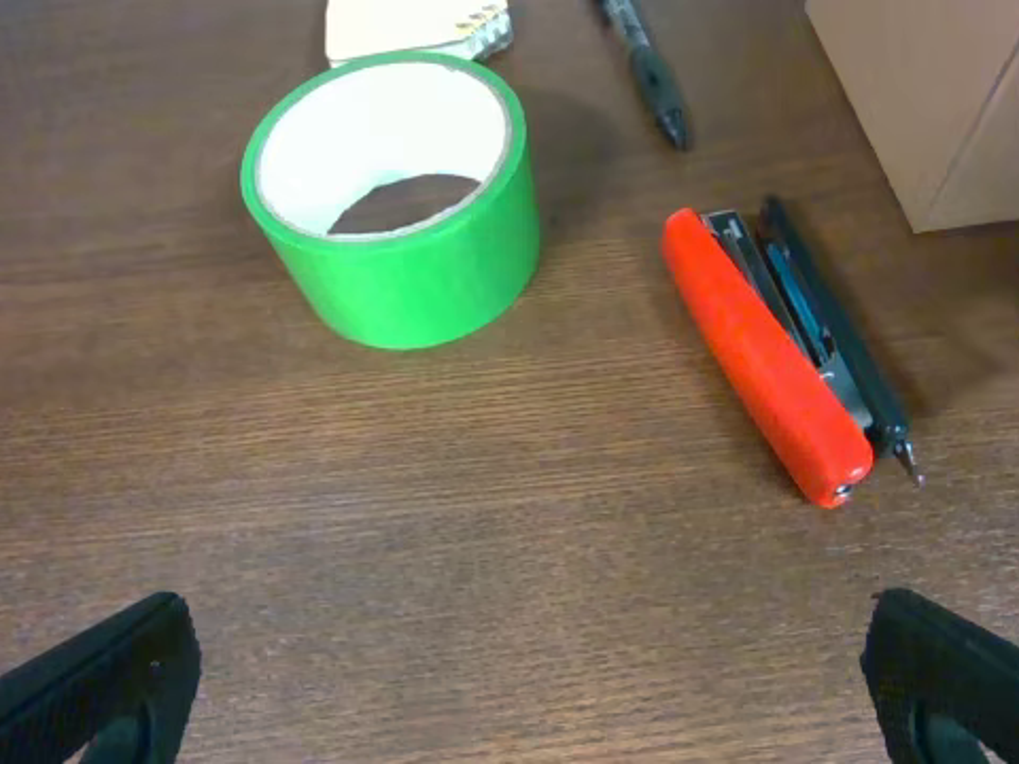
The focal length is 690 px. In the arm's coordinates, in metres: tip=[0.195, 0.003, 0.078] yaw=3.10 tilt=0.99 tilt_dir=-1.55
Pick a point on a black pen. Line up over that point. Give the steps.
Black pen: pixel (659, 92)
Spot straight below the gripper: (574, 699)
Gap right in the image ≈ 0.038 m
Gap up in the image ≈ 0.221 m
Image right, in the arm's axes = (cos(yaw), sin(yaw)) = (cos(3.10), sin(3.10)) = (-0.999, 0.042)
Image up, in the arm's axes = (-sin(yaw), cos(yaw)) = (-0.042, -0.999)
Move = gap right × image right + gap up × image up = 0.038 × (-0.999, 0.042) + 0.221 × (-0.042, -0.999) = (-0.047, -0.219) m
New position = tip + move = (0.195, 0.003) + (-0.047, -0.219) = (0.148, -0.216) m
Distance to move = √((-0.047)² + (-0.219)²) = 0.224 m
Lined up to begin with (within 0.02 m)? 0.224 ≥ 0.02, so no
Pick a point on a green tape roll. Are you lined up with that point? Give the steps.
Green tape roll: pixel (404, 115)
Spot straight below the gripper: (574, 699)
Gap right in the image ≈ -0.056 m
Gap up in the image ≈ 0.188 m
Image right, in the arm's axes = (cos(yaw), sin(yaw)) = (cos(3.10), sin(3.10)) = (-0.999, 0.042)
Image up, in the arm's axes = (-sin(yaw), cos(yaw)) = (-0.042, -0.999)
Move = gap right × image right + gap up × image up = -0.056 × (-0.999, 0.042) + 0.188 × (-0.042, -0.999) = (0.048, -0.190) m
New position = tip + move = (0.195, 0.003) + (0.048, -0.190) = (0.243, -0.187) m
Distance to move = √(0.048² + (-0.190)²) = 0.196 m
Lined up (within 0.02 m)? 0.196 ≥ 0.02, so no
